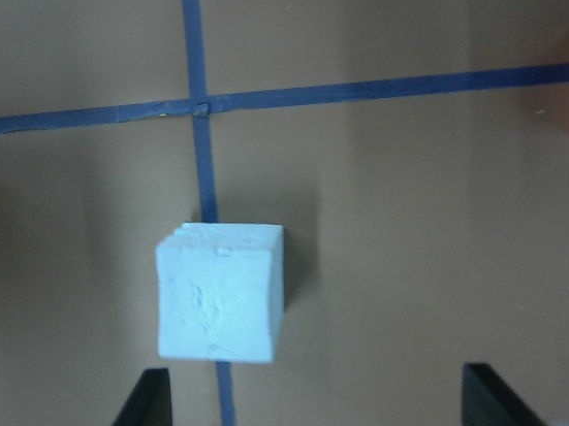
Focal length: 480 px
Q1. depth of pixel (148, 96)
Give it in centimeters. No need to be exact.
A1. 28 centimeters.

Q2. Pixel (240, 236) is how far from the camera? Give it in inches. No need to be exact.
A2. 10 inches.

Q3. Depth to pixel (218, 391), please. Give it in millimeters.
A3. 313 millimeters.

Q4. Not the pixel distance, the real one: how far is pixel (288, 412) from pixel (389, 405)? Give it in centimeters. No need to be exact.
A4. 6 centimeters.

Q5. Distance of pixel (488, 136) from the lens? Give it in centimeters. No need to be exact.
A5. 27 centimeters.

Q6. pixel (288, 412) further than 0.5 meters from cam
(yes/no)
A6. No.

